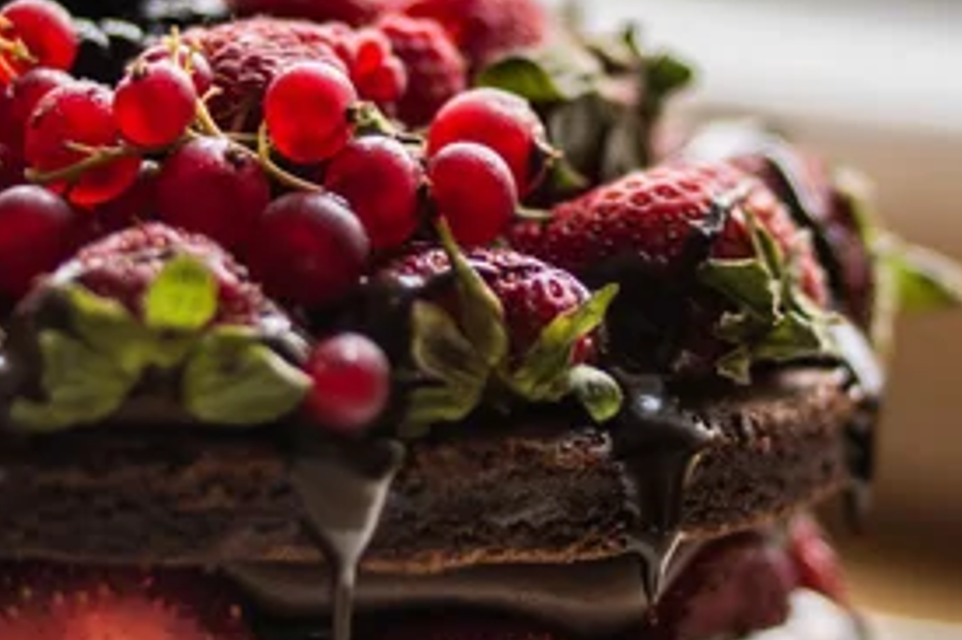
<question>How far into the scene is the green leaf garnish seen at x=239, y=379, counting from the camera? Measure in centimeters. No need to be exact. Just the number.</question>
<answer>41</answer>
